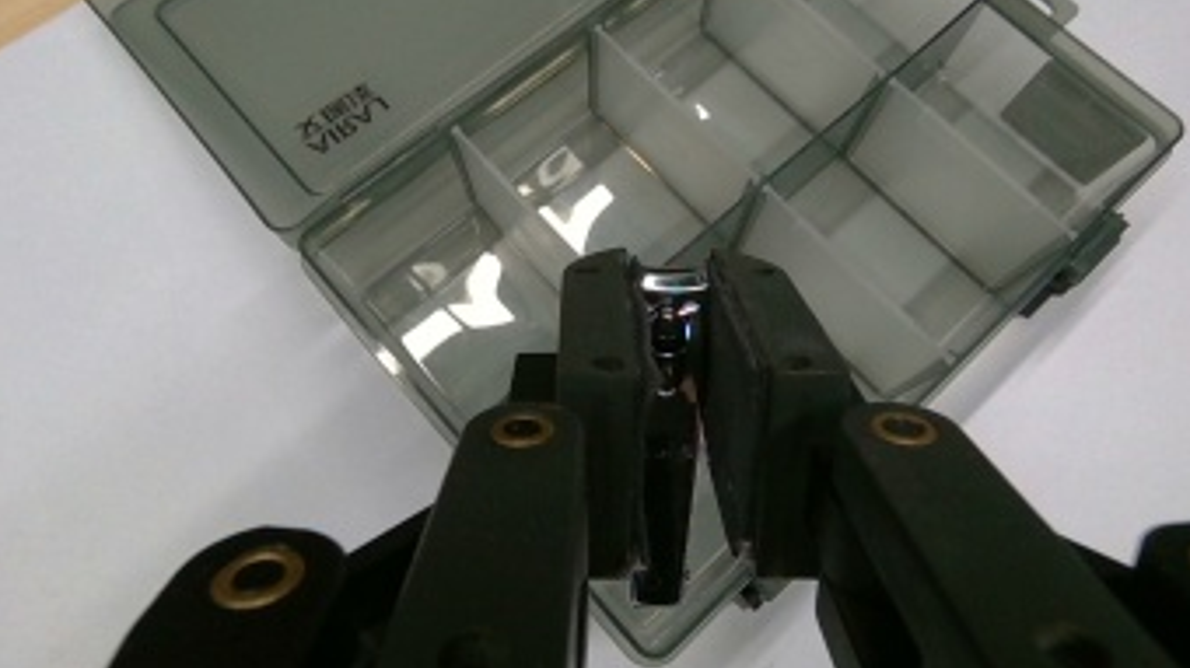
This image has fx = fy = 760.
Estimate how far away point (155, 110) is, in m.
0.24
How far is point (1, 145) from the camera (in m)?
0.23
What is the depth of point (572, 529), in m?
0.06
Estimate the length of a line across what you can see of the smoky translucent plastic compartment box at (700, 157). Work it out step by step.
Physical span ≈ 25.1 cm
Opposite edges: (246, 188), (1178, 125)
Apparent span = √((1178 − 246)² + (188 − 125)²) = 934 px
